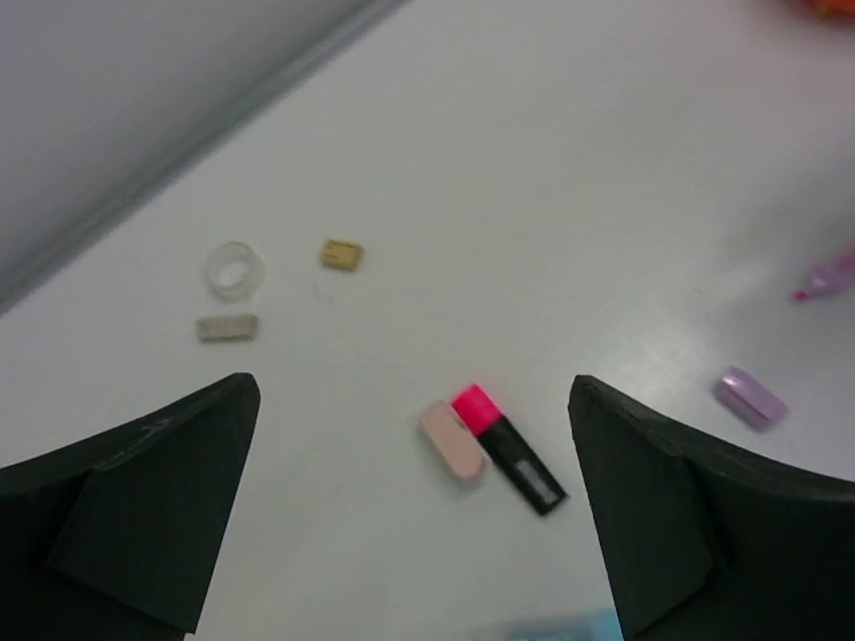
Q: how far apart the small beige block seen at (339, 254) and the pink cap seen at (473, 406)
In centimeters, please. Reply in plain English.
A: Straight line: 17.7 cm.
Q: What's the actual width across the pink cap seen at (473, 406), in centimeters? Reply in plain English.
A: I'd say 3.1 cm.
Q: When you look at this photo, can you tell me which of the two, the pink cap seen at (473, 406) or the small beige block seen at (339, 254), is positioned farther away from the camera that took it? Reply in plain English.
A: The small beige block is deeper.
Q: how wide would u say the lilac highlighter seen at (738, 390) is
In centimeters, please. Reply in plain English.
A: Maybe 2.6 cm.
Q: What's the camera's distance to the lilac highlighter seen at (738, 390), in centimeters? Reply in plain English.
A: Approximately 35.5 cm.
